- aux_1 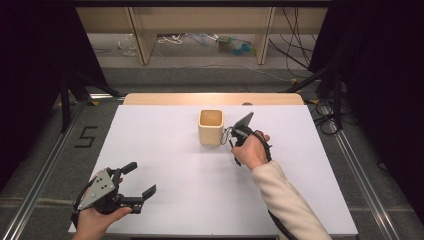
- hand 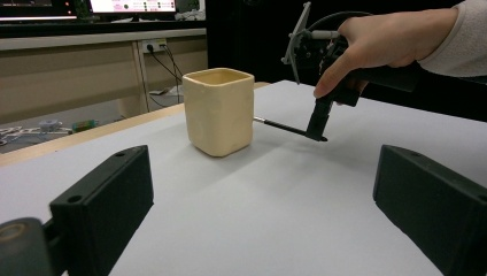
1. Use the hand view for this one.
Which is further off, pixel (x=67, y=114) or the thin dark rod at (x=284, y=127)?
pixel (x=67, y=114)
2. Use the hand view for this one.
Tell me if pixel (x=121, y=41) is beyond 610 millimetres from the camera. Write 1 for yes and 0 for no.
1
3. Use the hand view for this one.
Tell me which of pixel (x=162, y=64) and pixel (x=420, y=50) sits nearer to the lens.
pixel (x=420, y=50)
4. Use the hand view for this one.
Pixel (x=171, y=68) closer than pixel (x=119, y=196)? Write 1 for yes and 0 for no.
0
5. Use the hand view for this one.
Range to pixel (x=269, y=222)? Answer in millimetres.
263
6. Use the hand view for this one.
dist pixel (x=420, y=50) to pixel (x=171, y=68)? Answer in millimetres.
1685
